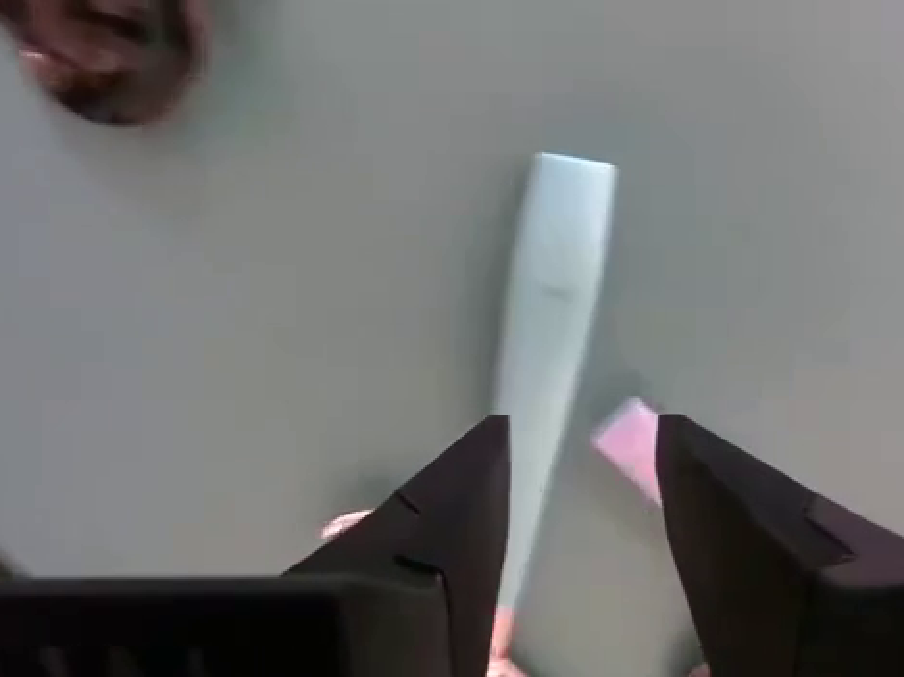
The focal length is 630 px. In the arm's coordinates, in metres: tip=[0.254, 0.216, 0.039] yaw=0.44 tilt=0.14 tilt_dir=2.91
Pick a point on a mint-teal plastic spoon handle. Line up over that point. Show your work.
Mint-teal plastic spoon handle: pixel (552, 289)
Spot straight below the gripper: (604, 382)
Error right in the picture ≈ -0.012 m
Error up in the picture ≈ 0.022 m
Picture right, in the arm's axes = (cos(yaw), sin(yaw)) = (cos(0.44), sin(0.44)) = (0.905, 0.426)
Picture up, in the arm's axes = (-sin(yaw), cos(yaw)) = (-0.426, 0.905)
Move = error right × picture right + error up × picture up = -0.012 × (0.905, 0.426) + 0.022 × (-0.426, 0.905) = (-0.020, 0.015) m
Target = tip + move = (0.254, 0.216) + (-0.020, 0.015) = (0.234, 0.231) m
Length of the move = √((-0.020)² + 0.015²) = 0.025 m
Lined up to begin with (within 0.02 m)? 0.025 ≥ 0.02, so no
